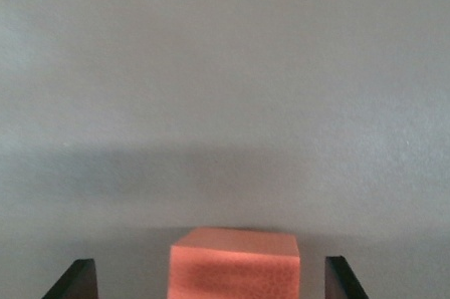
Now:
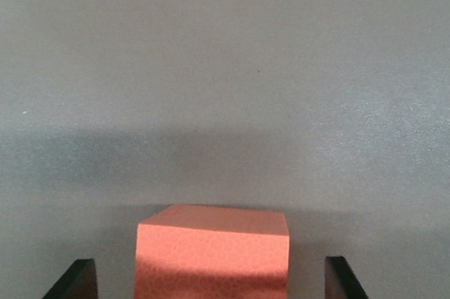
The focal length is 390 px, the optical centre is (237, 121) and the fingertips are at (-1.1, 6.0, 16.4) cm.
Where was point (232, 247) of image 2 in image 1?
[252, 267]
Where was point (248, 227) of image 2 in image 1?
[265, 249]
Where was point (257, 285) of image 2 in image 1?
out of view
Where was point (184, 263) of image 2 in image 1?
[210, 280]
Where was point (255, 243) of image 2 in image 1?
[271, 263]
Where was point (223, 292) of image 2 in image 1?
out of view
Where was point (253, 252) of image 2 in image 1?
[270, 271]
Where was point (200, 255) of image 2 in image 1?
[224, 273]
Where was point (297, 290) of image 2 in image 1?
out of view
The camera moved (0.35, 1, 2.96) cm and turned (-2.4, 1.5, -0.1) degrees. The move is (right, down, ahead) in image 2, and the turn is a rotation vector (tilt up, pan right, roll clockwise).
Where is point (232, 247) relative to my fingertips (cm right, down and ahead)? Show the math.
In image 1: (252, 267)
Lens distortion: small
With the camera's turn undone = (252, 267) rotated by (2.4, -1.5, 0.1) degrees = (241, 249)
Parallax in x = 241 - 232 = 9 px, too small to triangulate
Depth by eye ≈ 14.8 cm
Right of the camera = (x - centre x) * depth / focal length = (232 - 237) * 14.8 / 390 = -0.2 cm
Down from the camera = (y - centre y) * depth / focal length = (247 - 121) * 14.8 / 390 = 4.8 cm
From the fingertips = (right, down, depth) - fingertips = (-0.2, 4.8, 14.8) - (-1.1, 6.0, 16.4) = (0.9, -1.2, -1.6) cm
Would the fingertips close on that exact spot? maybe
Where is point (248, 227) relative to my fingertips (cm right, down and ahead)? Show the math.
In image 1: (265, 249)
Lens distortion: small
With the camera's turn undone = (265, 249) rotated by (2.4, -1.5, 0.1) degrees = (254, 231)
Parallax in x = 254 - 248 = 6 px, too small to triangulate
Depth by eye ≈ 16.1 cm
Right of the camera = (x - centre x) * depth / focal length = (248 - 237) * 16.1 / 390 = 0.5 cm
Down from the camera = (y - centre y) * depth / focal length = (227 - 121) * 16.1 / 390 = 4.4 cm
From the fingertips = (right, down, depth) - fingertips = (0.5, 4.4, 16.1) - (-1.1, 6.0, 16.4) = (1.6, -1.6, -0.3) cm
Would the fingertips close on that exact spot? maybe
